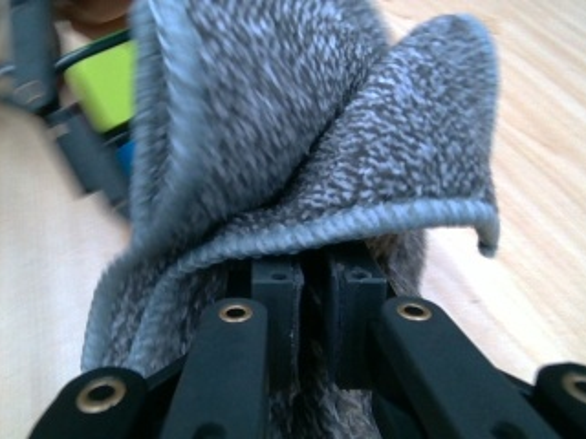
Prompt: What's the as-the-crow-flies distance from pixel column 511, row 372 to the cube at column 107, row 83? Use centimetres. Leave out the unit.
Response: 19.6

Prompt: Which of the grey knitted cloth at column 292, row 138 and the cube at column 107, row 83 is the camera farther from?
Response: cube

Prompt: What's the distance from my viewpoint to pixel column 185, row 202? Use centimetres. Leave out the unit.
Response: 7.9

